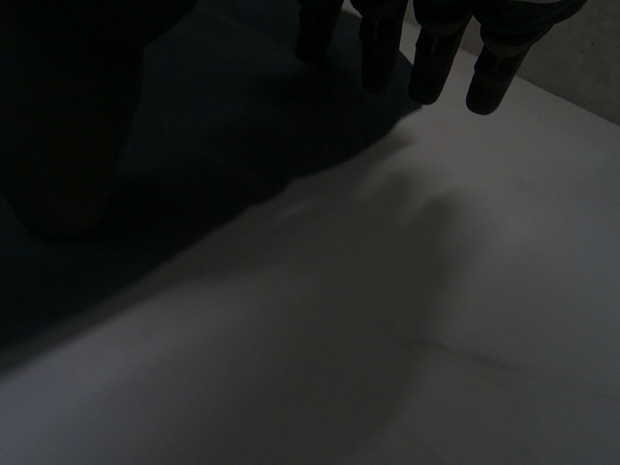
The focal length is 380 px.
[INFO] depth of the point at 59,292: 10.8 cm.
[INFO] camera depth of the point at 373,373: 11.6 cm.
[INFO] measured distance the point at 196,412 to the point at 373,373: 5.3 cm.
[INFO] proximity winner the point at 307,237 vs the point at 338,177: The point at 307,237.
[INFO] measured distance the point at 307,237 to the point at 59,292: 8.6 cm.
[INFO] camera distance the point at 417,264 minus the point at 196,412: 6.5 cm.
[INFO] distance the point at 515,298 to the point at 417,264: 4.4 cm.
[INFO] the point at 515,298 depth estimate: 16.0 cm.
